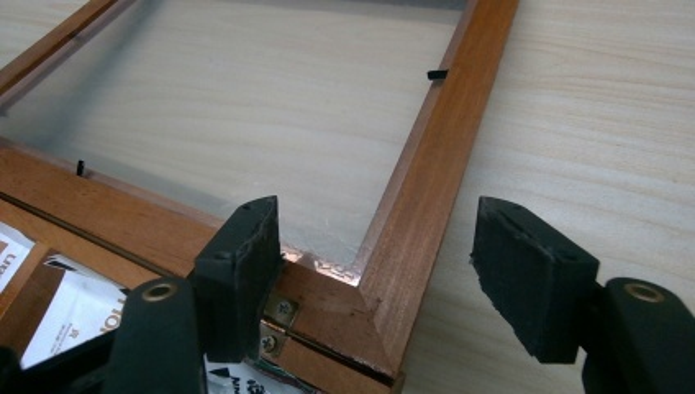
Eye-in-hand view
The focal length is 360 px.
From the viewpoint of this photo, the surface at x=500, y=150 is 0.156 metres away.
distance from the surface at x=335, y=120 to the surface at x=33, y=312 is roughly 0.143 metres
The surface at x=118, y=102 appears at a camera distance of 0.224 metres.
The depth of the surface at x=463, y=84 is 0.136 metres.
